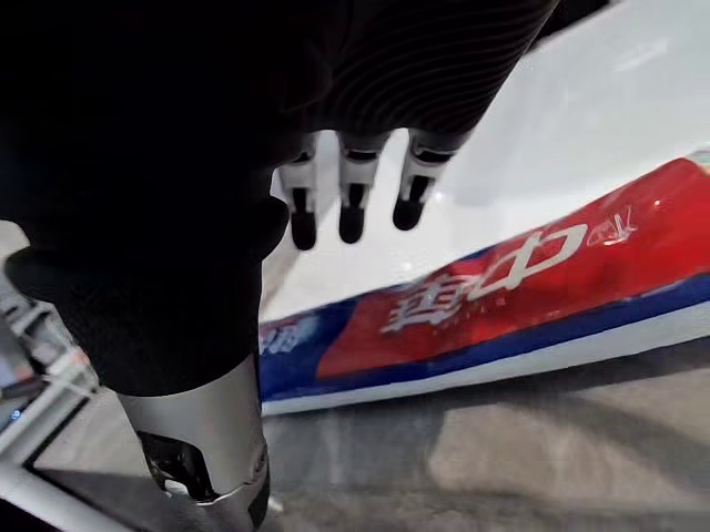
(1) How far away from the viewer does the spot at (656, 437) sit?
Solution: It's roughly 7.6 centimeters from the lens.
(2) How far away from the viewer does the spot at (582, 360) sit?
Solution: It's roughly 8.7 centimeters from the lens.
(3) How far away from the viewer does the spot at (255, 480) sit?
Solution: It's roughly 8.9 centimeters from the lens.
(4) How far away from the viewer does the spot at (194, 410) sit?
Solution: It's roughly 7.2 centimeters from the lens.
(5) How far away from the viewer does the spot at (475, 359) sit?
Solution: It's roughly 9.6 centimeters from the lens.
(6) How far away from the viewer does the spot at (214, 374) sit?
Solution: It's roughly 7.1 centimeters from the lens.
